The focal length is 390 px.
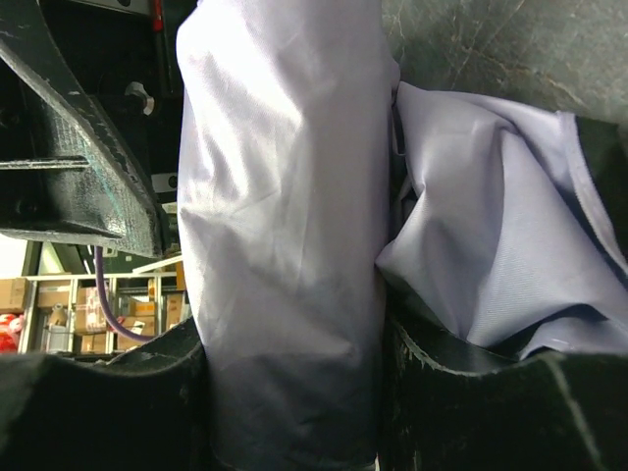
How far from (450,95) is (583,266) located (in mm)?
53

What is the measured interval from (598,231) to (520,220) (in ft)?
0.044

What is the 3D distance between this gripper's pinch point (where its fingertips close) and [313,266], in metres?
0.068

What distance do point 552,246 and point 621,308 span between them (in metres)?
0.015

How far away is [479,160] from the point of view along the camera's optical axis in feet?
0.276

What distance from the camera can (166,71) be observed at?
0.582 ft

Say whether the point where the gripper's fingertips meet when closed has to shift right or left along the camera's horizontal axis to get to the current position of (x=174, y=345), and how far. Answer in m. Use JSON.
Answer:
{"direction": "left", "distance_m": 0.028}

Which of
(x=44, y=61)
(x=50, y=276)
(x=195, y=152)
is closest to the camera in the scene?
(x=195, y=152)

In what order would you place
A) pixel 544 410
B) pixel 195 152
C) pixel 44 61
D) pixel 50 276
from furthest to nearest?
pixel 50 276
pixel 44 61
pixel 195 152
pixel 544 410

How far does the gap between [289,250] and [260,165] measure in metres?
0.019

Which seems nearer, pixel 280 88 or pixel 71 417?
pixel 71 417

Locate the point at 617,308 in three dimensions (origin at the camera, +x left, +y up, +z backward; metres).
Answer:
(-0.055, -0.013, -0.068)

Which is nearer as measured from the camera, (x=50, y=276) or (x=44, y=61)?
(x=44, y=61)

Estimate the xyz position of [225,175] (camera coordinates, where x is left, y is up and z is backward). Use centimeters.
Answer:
(2.0, 1.4, -8.6)

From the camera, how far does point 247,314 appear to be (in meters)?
0.083

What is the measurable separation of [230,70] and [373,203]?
0.044m

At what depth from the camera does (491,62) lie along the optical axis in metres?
0.101

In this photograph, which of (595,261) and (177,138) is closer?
(595,261)

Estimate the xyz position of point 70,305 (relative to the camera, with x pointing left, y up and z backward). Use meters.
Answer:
(1.917, -0.543, -3.015)

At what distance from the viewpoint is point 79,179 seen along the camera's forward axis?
0.376ft

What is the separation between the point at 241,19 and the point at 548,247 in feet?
0.262

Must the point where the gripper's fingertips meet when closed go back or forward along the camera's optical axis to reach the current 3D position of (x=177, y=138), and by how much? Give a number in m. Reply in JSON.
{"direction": "forward", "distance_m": 0.044}

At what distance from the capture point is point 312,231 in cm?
8.2

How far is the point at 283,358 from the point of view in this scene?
72 millimetres

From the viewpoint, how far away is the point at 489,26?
10.1cm

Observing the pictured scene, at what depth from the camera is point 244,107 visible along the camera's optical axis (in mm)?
85

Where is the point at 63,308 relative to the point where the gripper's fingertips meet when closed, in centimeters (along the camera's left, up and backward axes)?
(197.2, -55.0, -286.9)
